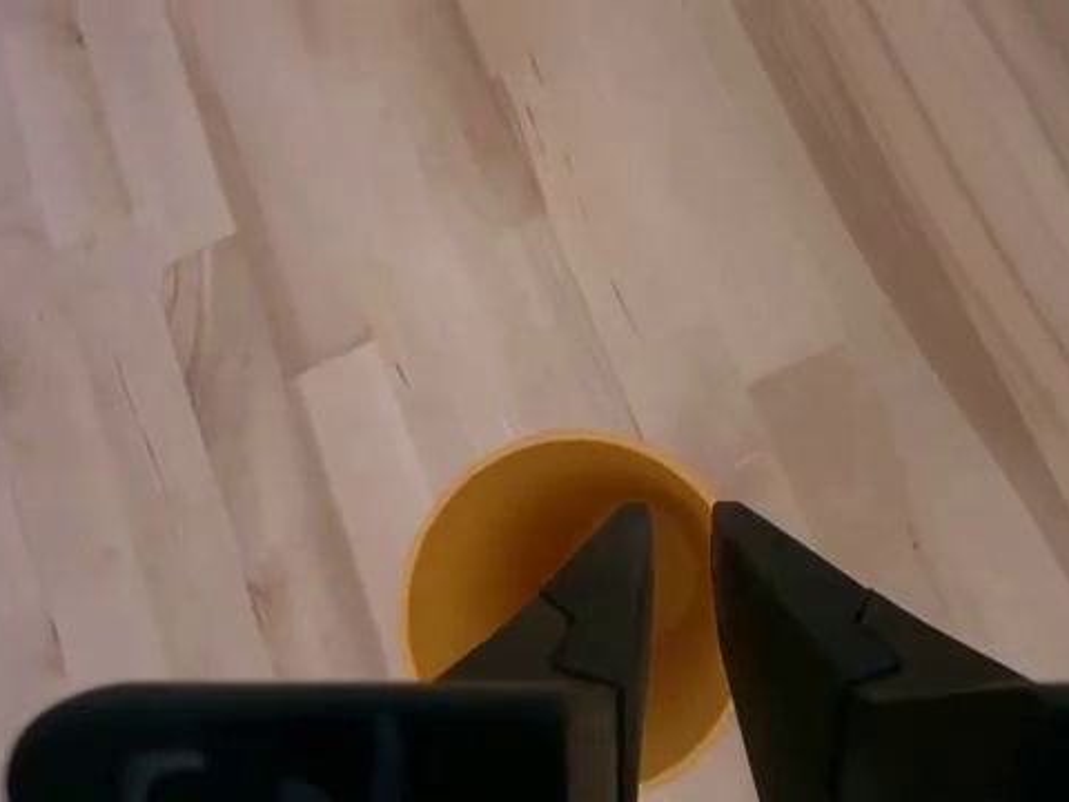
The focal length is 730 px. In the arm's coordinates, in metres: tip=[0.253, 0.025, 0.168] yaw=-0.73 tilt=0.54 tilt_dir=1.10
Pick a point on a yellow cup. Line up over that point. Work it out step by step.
Yellow cup: at (506, 526)
Going straight down, the gripper lands at: (718, 525)
Error right in the picture ≈ -0.059 m
Error up in the picture ≈ 0.000 m
Picture right, in the arm's axes = (cos(yaw), sin(yaw)) = (cos(-0.73), sin(-0.73)) = (0.745, -0.667)
Picture up, in the arm's axes = (-sin(yaw), cos(yaw)) = (0.667, 0.745)
Move = error right × picture right + error up × picture up = -0.059 × (0.745, -0.667) + 0.000 × (0.667, 0.745) = (-0.044, 0.039) m
New position = tip + move = (0.253, 0.025) + (-0.044, 0.039) = (0.209, 0.064) m
Length of the move = √((-0.044)² + 0.039²) = 0.059 m
Lined up before moving (within 0.02 m)? 0.059 ≥ 0.02, so no
